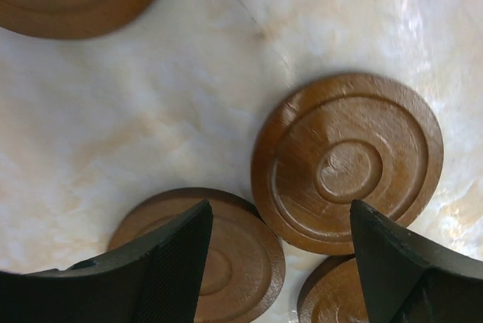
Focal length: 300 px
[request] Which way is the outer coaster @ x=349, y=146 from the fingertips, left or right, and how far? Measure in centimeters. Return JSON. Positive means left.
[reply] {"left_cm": -3.7}
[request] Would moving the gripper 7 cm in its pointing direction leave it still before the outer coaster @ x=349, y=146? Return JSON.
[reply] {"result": false}
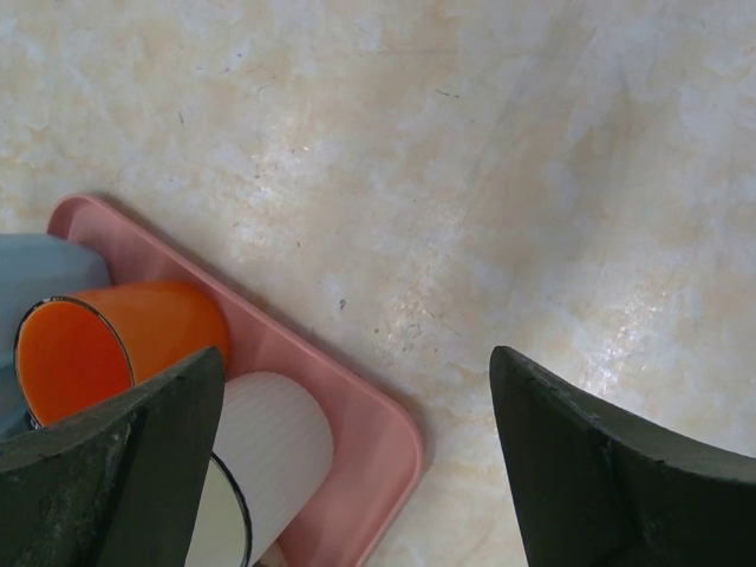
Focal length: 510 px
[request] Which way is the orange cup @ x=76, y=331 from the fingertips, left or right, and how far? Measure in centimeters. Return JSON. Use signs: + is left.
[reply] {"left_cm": 16.4}
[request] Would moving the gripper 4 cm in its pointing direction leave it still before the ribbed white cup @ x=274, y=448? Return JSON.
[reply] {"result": false}
